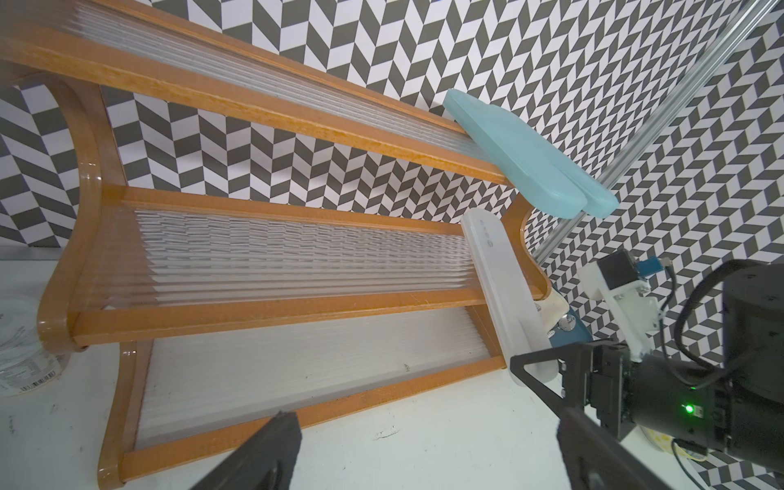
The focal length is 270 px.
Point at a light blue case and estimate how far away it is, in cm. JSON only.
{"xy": [556, 186], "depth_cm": 24.6}
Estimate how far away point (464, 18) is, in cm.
34.3
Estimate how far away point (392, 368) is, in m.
0.396
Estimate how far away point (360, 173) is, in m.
0.431
